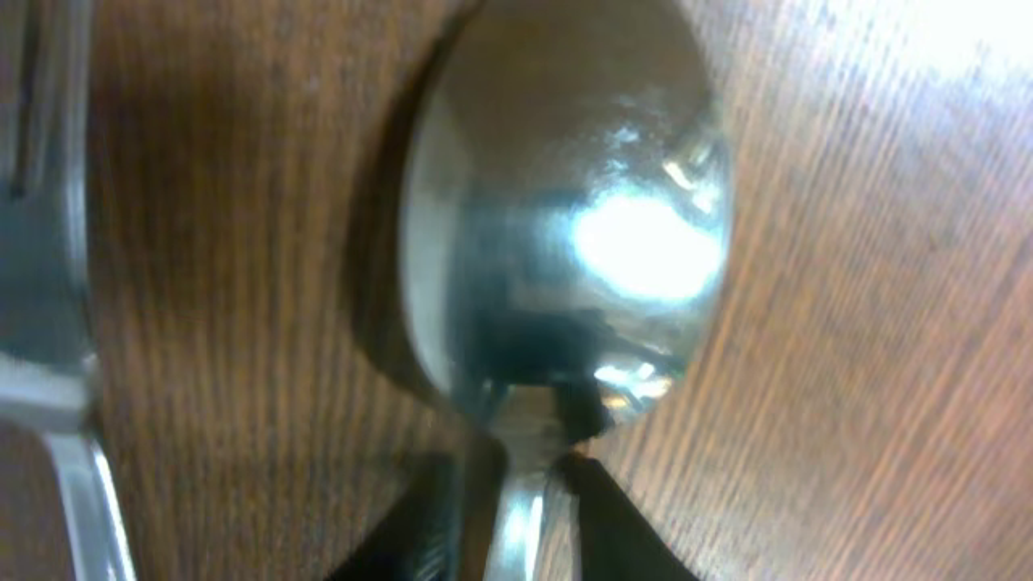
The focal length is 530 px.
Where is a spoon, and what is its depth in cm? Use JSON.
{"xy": [568, 202], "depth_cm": 6.7}
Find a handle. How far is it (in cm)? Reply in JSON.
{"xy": [522, 501], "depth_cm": 9.5}
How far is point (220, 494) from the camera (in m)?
0.095
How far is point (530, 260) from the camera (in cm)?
6.9
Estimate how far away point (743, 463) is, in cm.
9.9
